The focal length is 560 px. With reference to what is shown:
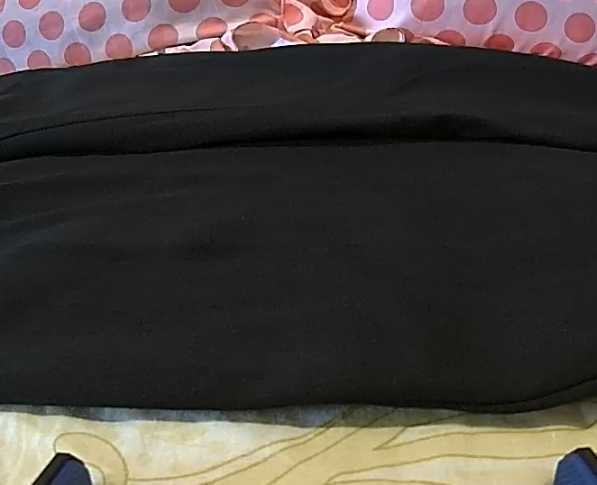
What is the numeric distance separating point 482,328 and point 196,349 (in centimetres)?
7.7

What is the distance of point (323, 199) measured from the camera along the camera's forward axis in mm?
209

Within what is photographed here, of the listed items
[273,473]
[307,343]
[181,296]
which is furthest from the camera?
[181,296]

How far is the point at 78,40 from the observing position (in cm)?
47.8

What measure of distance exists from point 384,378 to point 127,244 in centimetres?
10.5

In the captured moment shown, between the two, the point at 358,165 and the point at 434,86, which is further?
the point at 434,86

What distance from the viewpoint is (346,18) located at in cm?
49.8

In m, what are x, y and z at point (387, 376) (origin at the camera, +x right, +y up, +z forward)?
(0.022, -0.032, 0.130)

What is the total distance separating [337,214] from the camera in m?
0.20

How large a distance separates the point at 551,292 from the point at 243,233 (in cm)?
10.3

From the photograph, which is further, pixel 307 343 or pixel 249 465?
pixel 307 343

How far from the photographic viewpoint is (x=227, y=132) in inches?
10.39

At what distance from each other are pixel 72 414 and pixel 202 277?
0.199ft

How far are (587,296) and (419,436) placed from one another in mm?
72

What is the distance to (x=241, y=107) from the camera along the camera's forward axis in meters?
0.28

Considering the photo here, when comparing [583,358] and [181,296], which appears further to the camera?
[181,296]

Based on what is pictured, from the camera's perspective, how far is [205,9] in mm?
466

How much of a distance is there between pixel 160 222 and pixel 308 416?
10.1 cm

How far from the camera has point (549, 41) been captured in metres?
0.43

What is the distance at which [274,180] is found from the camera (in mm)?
224

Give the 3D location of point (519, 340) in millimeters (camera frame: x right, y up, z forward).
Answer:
(58, -25, 136)

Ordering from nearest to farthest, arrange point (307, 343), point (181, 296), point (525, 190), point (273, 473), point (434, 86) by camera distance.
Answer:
point (273, 473) → point (307, 343) → point (181, 296) → point (525, 190) → point (434, 86)

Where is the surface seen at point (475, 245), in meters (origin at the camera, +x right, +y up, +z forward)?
(0.059, 0.000, 0.180)
